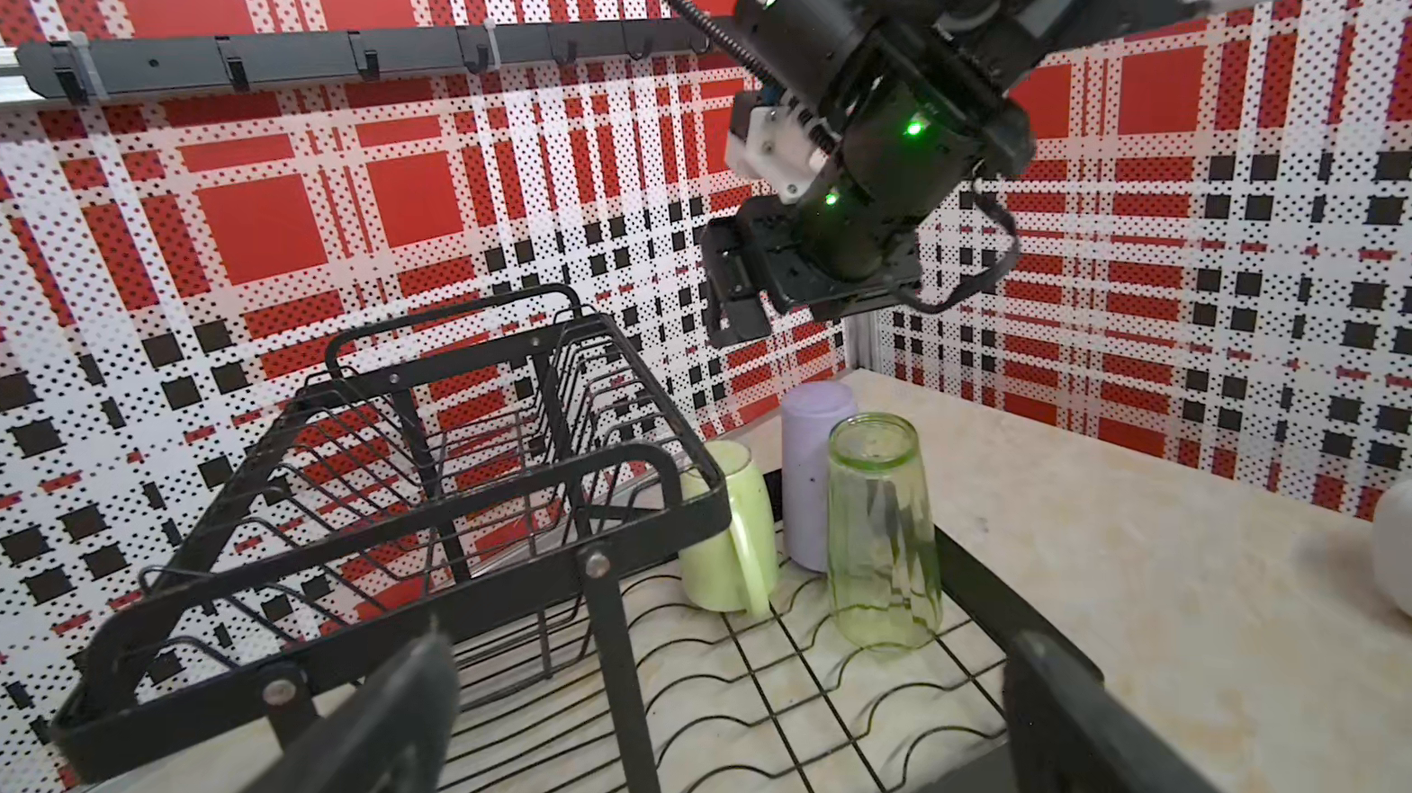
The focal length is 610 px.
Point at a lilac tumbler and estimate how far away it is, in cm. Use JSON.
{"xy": [818, 402], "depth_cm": 48.5}
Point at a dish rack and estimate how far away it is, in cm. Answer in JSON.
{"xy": [800, 720], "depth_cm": 40.2}
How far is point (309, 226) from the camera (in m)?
0.50
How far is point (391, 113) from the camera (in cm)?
51.7
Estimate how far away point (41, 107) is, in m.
0.39
